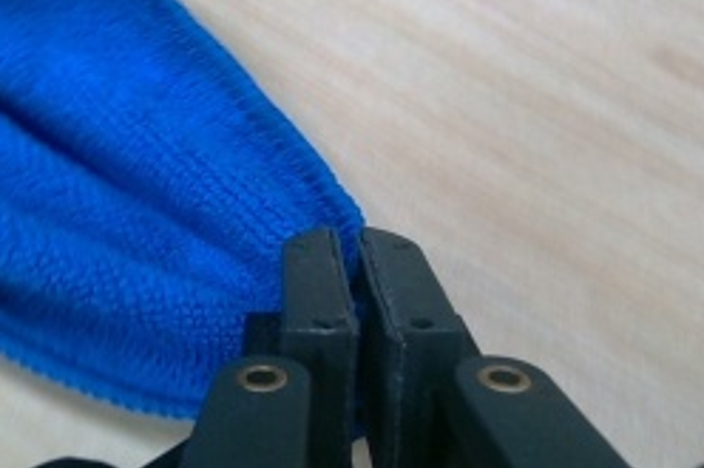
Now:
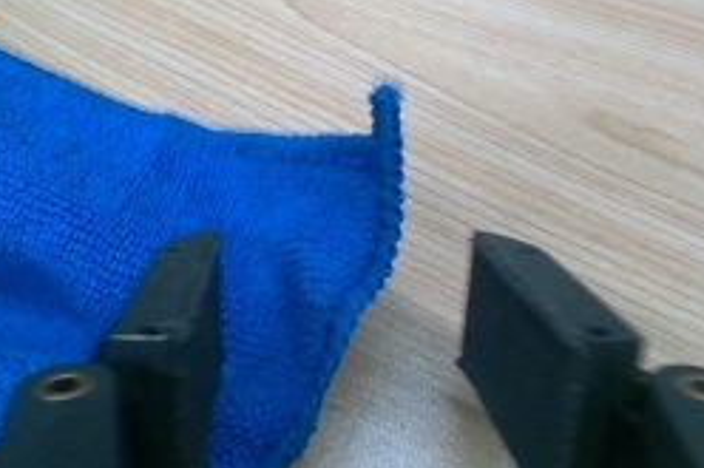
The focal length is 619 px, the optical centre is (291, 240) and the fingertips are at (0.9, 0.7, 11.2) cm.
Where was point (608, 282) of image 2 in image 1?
[666, 215]
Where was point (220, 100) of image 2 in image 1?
[274, 8]
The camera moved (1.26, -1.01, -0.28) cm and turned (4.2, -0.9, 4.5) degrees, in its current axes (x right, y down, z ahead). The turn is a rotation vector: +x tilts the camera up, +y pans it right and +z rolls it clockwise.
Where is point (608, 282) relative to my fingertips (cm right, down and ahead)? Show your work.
Same point in image 1: (666, 215)
Lens distortion: small
With the camera's turn undone = (666, 215) rotated by (-4.2, 0.9, -4.5) degrees = (677, 230)
Shift in x = 677 − 608 = 69 px
Pixels from centre = 677 − 291 = 386 px
Depth = (focal length × move right − pixels from centre × move ahead) ÷ shift = (619 × 1.26 − 386 × (-0.28)) ÷ 69 = (779.94 − (-108.08)) ÷ 69 = 888.02 ÷ 69 = 12.9 cm
Right of the camera = (x − centre x) × depth ÷ focal length = (608 − 291) × 12.9 ÷ 619 = 6.6 cm
Down from the camera = (y − centre y) × depth ÷ focal length = (282 − 240) × 12.9 ÷ 619 = 0.9 cm
Offset = (right, down, depth) − fingertips = (6.6, 0.9, 12.9) − (0.9, 0.7, 11.2) = (5.7, 0.2, 1.7) cm
Between the fingers? no
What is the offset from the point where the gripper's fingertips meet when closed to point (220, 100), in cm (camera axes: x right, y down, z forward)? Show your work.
Same point in image 1: (274, 8)
Lens distortion: small
With the camera's turn undone = (274, 8) rotated by (-4.2, 0.9, -4.5) degrees = (268, 60)
Shift in x = 268 − 220 = 48 px
Pixels from centre = 268 − 291 = -23 px
Depth = (focal length × move right − pixels from centre × move ahead) ÷ shift = (619 × 1.26 − (-23) × (-0.28)) ÷ 48 = (779.94 − 6.44) ÷ 48 = 773.5 ÷ 48 = 16.1 cm
Right of the camera = (x − centre x) × depth ÷ focal length = (220 − 291) × 16.1 ÷ 619 = -1.8 cm
Down from the camera = (y − centre y) × depth ÷ focal length = (100 − 240) × 16.1 ÷ 619 = -3.6 cm
Offset = (right, down, depth) − fingertips = (-1.8, -3.6, 16.1) − (0.9, 0.7, 11.2) = (-2.7, -4.3, 4.9) cm
Between the fingers? no
